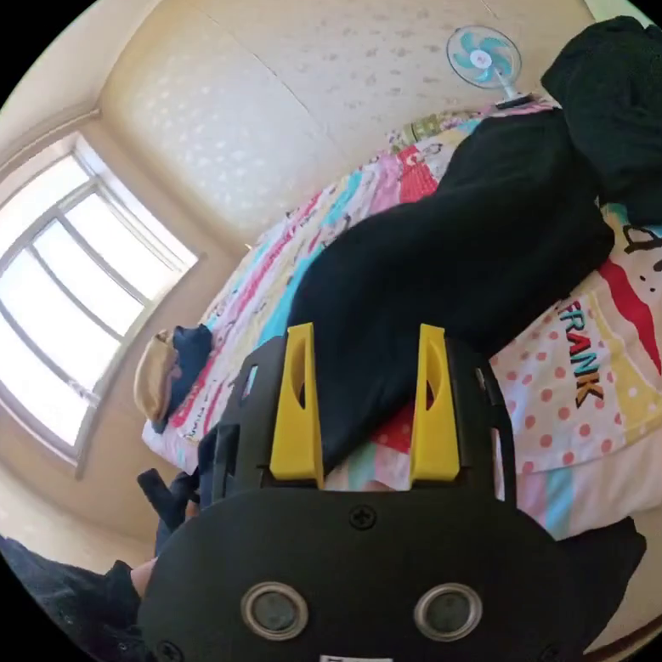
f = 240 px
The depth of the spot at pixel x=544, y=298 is 14.5 cm.
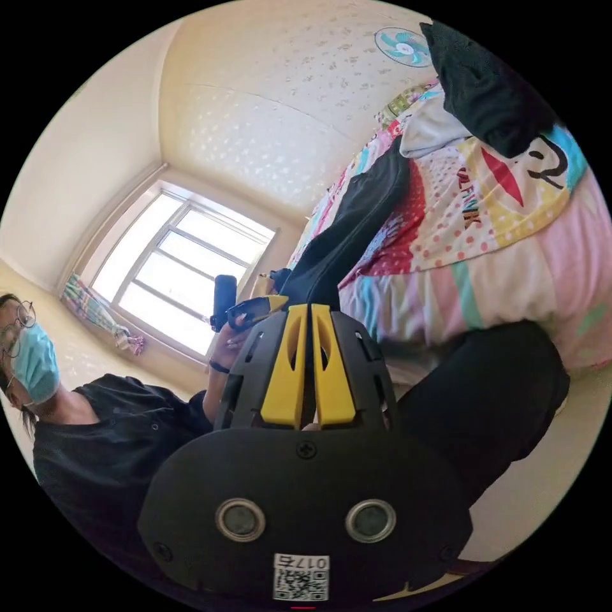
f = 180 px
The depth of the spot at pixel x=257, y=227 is 226.0 cm.
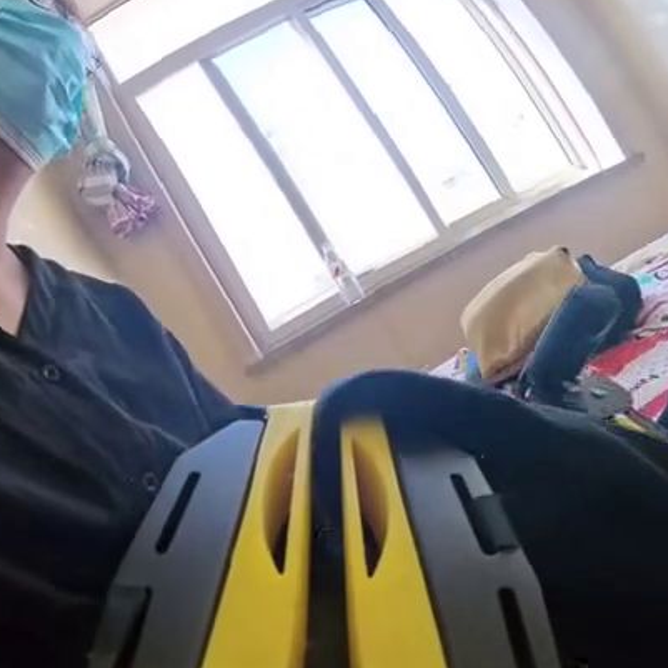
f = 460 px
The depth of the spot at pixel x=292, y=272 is 205.2 cm.
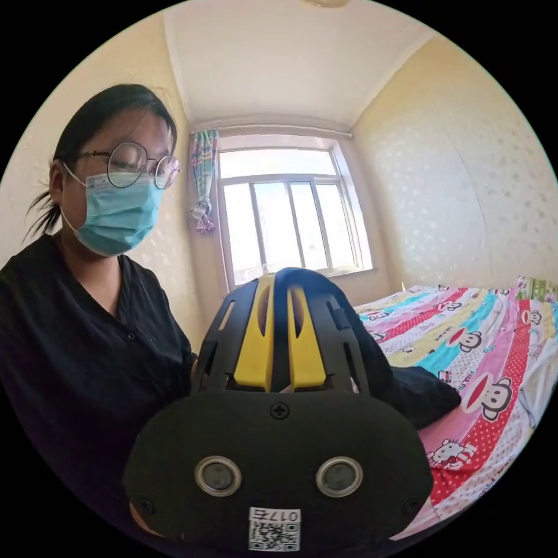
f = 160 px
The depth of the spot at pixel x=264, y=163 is 205.2 cm.
